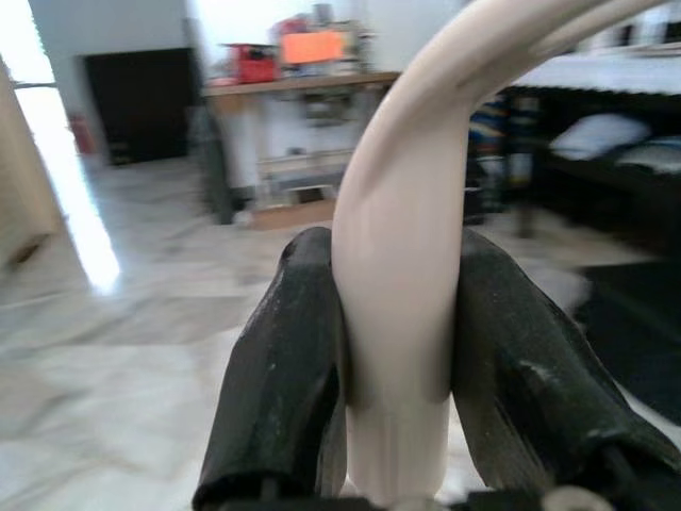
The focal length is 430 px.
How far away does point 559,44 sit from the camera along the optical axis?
0.068m

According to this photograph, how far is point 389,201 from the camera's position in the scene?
0.203 feet

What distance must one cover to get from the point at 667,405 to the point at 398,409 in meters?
1.156

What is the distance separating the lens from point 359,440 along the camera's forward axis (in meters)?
0.083

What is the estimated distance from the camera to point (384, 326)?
0.068 meters

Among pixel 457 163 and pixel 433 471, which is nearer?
pixel 457 163

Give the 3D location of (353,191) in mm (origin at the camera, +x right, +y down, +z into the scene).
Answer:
(2, -9, 65)

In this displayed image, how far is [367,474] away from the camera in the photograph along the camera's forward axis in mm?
88

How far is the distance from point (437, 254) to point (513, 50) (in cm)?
3.2

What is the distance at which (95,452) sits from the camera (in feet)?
3.205

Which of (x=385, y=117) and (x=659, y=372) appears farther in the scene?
(x=659, y=372)

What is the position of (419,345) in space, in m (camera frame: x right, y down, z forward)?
(0.013, 0.016, 0.070)

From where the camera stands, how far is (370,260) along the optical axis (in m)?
0.065

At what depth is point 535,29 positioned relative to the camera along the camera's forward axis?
0.064 meters

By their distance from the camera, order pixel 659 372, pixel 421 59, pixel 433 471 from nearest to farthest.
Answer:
pixel 421 59 < pixel 433 471 < pixel 659 372

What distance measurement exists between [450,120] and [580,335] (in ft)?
0.120

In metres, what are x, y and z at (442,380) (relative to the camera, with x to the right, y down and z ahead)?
(0.018, 0.024, 0.076)

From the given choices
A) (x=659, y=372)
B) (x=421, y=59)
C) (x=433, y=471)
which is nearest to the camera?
(x=421, y=59)

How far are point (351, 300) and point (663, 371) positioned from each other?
1133mm

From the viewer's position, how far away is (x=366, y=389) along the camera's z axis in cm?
7.6

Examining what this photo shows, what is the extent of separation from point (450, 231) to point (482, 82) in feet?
0.070

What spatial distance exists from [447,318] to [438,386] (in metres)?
0.014
